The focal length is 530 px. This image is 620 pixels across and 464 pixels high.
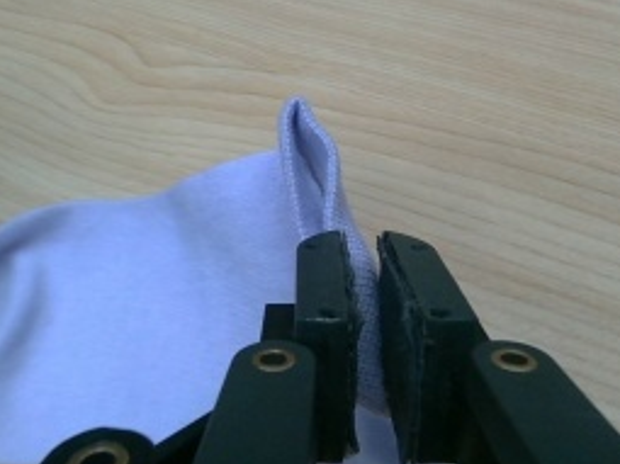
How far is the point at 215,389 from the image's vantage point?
0.13 meters

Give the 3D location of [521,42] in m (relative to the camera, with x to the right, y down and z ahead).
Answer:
(0.081, -0.072, 0.201)

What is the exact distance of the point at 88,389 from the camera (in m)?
0.14

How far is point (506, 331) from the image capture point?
0.14 m

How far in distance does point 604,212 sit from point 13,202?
0.20 m

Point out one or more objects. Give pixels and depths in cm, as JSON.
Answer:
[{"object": "sock", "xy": [130, 317], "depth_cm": 15.5}]

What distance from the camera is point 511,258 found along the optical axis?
0.499 ft

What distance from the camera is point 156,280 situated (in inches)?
6.39

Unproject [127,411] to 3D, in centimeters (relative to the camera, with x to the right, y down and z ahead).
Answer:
(-4.5, 4.5, 13.0)

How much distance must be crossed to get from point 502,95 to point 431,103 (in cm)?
2.5

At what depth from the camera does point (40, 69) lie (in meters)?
0.23

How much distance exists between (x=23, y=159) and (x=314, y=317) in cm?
17.4

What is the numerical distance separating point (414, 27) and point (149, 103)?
111 mm

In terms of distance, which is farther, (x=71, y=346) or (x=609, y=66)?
(x=609, y=66)

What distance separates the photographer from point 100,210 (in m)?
0.18

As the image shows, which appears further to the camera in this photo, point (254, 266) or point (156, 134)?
point (156, 134)

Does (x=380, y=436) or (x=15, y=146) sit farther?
(x=15, y=146)

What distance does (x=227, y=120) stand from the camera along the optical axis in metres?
0.20
